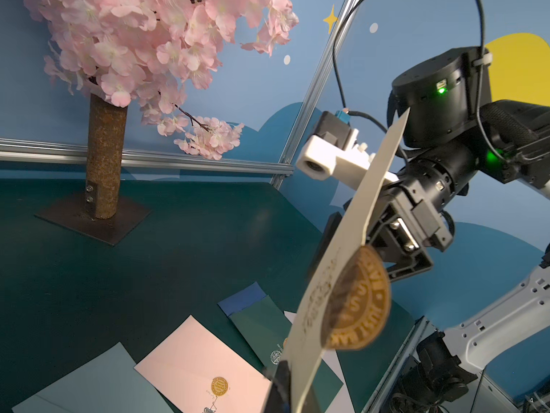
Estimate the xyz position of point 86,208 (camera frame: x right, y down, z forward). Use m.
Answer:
(-0.357, 0.005, 0.493)

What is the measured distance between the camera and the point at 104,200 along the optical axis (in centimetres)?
48.6

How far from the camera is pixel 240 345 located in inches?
16.10

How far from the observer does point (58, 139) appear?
0.517 m

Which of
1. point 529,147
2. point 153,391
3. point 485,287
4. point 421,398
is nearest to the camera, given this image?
point 529,147

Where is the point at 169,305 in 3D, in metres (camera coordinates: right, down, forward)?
(-0.178, 0.158, 0.417)

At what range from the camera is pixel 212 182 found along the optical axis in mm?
779

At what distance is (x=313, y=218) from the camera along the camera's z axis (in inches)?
35.51

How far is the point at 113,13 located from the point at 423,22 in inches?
29.20

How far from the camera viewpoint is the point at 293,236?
2.413ft

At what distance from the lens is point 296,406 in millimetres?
64

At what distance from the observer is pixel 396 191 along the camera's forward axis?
7.92 inches

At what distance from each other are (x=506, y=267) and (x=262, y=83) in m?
0.792

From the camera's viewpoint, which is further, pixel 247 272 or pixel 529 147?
pixel 247 272

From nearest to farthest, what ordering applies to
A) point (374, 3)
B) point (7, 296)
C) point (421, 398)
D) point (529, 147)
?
point (529, 147) → point (7, 296) → point (421, 398) → point (374, 3)

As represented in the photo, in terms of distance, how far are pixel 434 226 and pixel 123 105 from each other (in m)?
0.394

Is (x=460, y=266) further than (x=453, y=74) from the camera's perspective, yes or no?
Yes

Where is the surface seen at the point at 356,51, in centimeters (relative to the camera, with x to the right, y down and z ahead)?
(25.2, -43.8, 76.4)

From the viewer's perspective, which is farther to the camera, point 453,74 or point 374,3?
point 374,3

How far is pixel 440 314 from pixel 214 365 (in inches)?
26.11

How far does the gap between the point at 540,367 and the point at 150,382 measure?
882 mm

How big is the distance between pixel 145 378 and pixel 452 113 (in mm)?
456

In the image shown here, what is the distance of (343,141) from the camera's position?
0.207 meters
